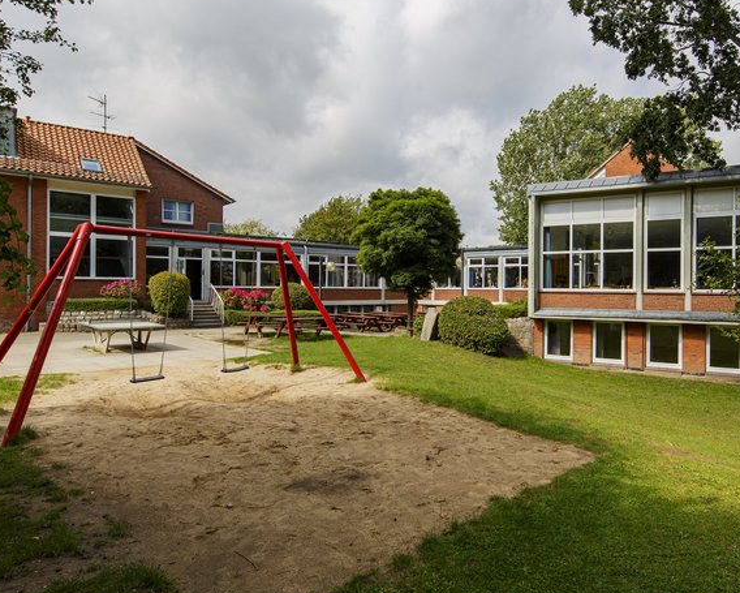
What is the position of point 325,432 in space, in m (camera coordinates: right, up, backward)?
(-0.65, -1.95, -7.60)

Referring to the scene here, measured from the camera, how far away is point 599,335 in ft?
62.8

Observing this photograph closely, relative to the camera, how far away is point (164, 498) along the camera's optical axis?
5.07 m

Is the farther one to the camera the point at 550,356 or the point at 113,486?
the point at 550,356

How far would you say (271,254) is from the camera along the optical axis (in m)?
32.2

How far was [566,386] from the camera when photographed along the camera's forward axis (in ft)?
49.9

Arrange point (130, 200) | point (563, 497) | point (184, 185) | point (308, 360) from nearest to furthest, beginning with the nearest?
point (563, 497) < point (308, 360) < point (130, 200) < point (184, 185)

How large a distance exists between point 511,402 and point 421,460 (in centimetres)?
422

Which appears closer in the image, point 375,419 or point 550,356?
point 375,419

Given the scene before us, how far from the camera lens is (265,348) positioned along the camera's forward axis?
53.6 feet

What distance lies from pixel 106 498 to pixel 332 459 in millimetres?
2451

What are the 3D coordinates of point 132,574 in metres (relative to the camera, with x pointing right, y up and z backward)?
(-1.61, -1.88, -3.59)

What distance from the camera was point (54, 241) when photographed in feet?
76.3

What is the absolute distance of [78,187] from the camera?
78.2ft

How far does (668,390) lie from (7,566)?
55.0ft

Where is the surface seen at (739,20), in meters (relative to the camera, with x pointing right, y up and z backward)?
(11.94, 8.92, -16.95)

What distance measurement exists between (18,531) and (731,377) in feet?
63.3

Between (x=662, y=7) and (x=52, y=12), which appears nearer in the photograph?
(x=52, y=12)

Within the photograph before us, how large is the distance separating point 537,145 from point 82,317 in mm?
38103

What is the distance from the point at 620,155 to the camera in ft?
83.5

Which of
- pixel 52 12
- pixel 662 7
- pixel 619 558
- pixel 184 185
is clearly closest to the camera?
pixel 619 558

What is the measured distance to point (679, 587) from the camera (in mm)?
3530

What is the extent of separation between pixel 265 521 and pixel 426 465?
219 centimetres
